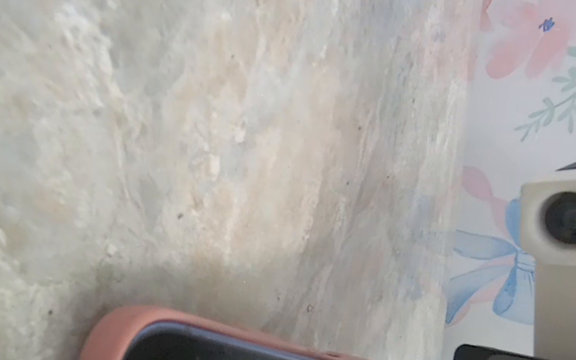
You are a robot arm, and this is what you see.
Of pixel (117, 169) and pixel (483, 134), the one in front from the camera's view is pixel (117, 169).
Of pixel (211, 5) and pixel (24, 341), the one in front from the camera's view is pixel (24, 341).
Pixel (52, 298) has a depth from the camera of 8.6 centimeters.
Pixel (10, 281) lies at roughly 7.8 centimeters from the camera.
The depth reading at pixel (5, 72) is 7.8 centimeters.
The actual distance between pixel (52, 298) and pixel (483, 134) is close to 63.8 centimeters.
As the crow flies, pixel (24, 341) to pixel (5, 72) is 4.4 centimeters.
